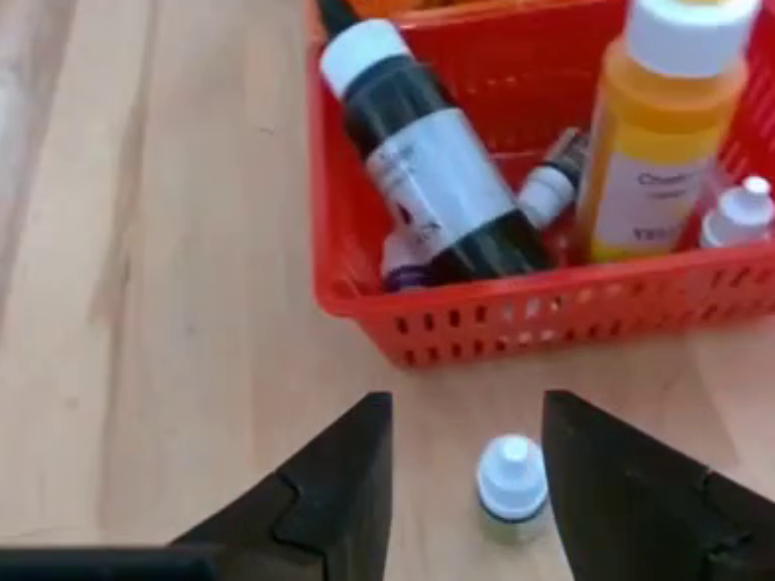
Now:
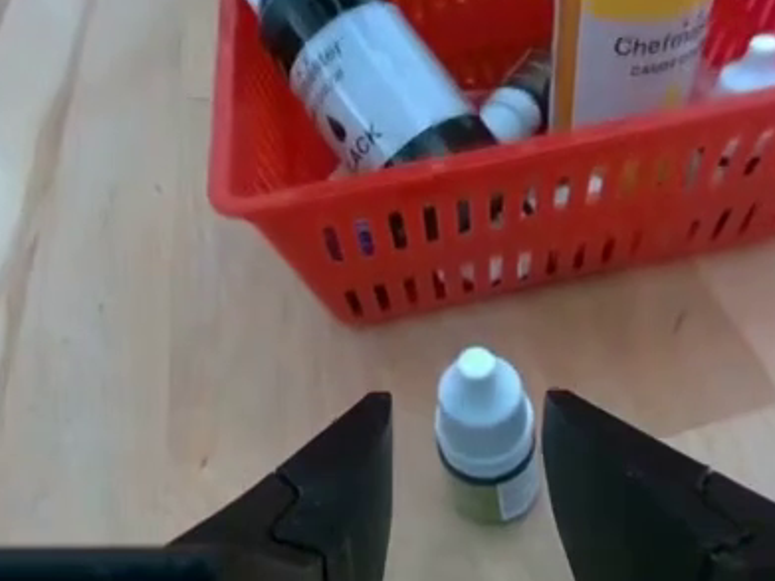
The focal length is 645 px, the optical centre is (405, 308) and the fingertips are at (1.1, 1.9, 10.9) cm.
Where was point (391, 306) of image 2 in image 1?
[439, 359]
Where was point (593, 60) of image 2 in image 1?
[619, 186]
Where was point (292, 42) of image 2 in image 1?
[371, 137]
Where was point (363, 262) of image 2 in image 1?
[423, 335]
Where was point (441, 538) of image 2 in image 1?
[466, 551]
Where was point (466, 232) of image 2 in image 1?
[506, 319]
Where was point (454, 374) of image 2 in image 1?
[496, 454]
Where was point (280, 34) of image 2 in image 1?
[361, 128]
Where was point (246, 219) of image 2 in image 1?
[344, 316]
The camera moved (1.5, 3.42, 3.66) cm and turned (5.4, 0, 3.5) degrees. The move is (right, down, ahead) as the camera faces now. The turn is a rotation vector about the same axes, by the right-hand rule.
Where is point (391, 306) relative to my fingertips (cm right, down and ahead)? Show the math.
Match in image 1: (439, 359)
Lens distortion: small
With the camera's turn undone = (439, 359) rotated by (-5.4, 0, -3.5) degrees = (444, 419)
Shift in y = 419 - 306 = 113 px
Pixels from centre = 419 - 308 = 111 px
Depth = (focal length × move down - pixels from centre × move ahead) / shift = (645 × 3.42 - 111 × 3.66) / 113 = (2205.9 - 406.26) / 113 = 1799.64 / 113 = 15.9 cm
Right of the camera = (x - centre x) × depth / focal length = (391 - 405) × 15.9 / 645 = -0.3 cm
Down from the camera = (y - centre y) × depth / focal length = (306 - 308) × 15.9 / 645 = 0.0 cm
From the fingertips = (right, down, depth) - fingertips = (-0.3, 0.0, 15.9) - (1.1, 1.9, 10.9) = (-1.4, -1.9, 5.0) cm
Between the fingers? no
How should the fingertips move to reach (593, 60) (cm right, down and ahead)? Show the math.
Match in image 1: (619, 186)
Lens distortion: small
With the camera's turn undone = (619, 186) rotated by (-5.4, 0, -3.5) degrees = (610, 235)
Shift in y = 235 - 60 = 175 px
Pixels from centre = 235 - 308 = -73 px
Depth = (focal length × move down - pixels from centre × move ahead) / shift = (645 × 3.42 - (-73) × 3.66) / 175 = (2205.9 - (-267.18)) / 175 = 2473.08 / 175 = 14.1 cm
Right of the camera = (x - centre x) × depth / focal length = (593 - 405) × 14.1 / 645 = 4.1 cm
Down from the camera = (y - centre y) × depth / focal length = (60 - 308) × 14.1 / 645 = -5.4 cm
From the fingertips = (right, down, depth) - fingertips = (4.1, -5.4, 14.1) - (1.1, 1.9, 10.9) = (3.0, -7.3, 3.2) cm
Between the fingers? no
